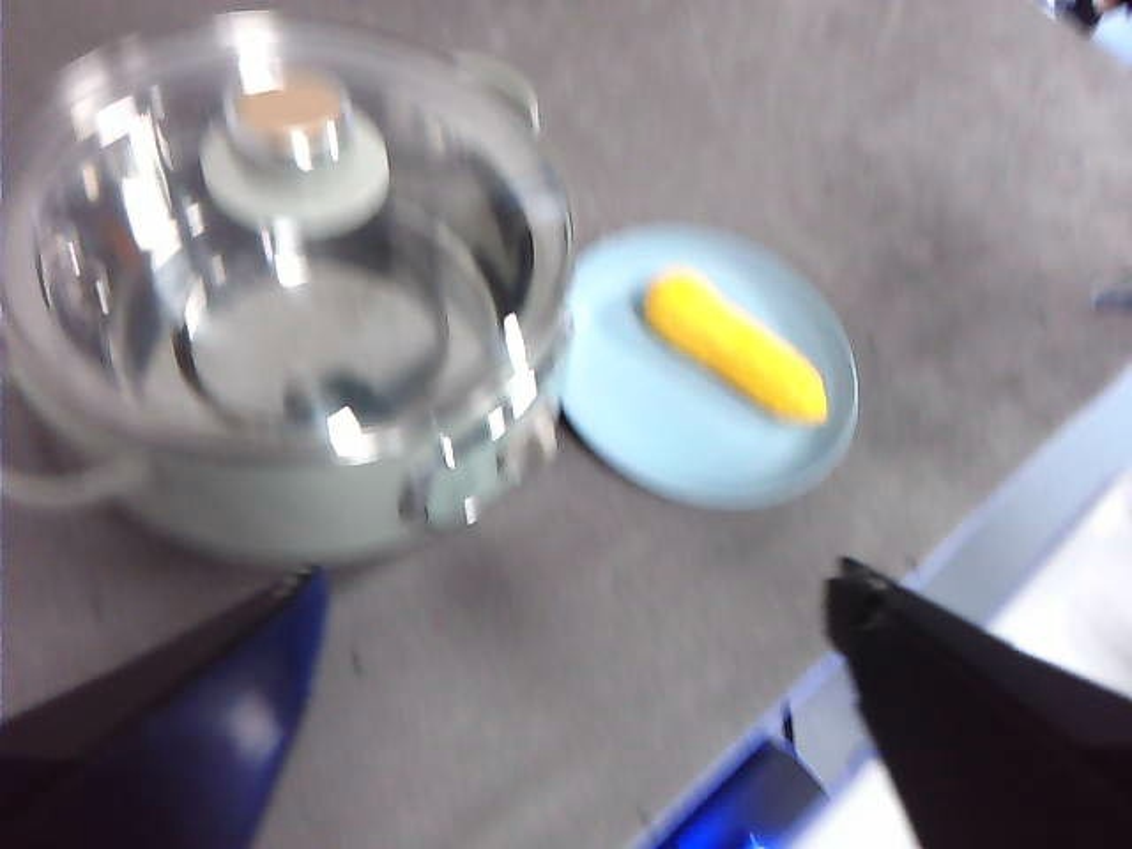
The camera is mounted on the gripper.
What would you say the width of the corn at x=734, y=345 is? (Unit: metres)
0.042 m
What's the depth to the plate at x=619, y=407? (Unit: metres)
0.479 m
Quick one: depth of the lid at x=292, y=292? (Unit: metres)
0.447 m
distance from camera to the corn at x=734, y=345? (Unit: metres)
0.481 m
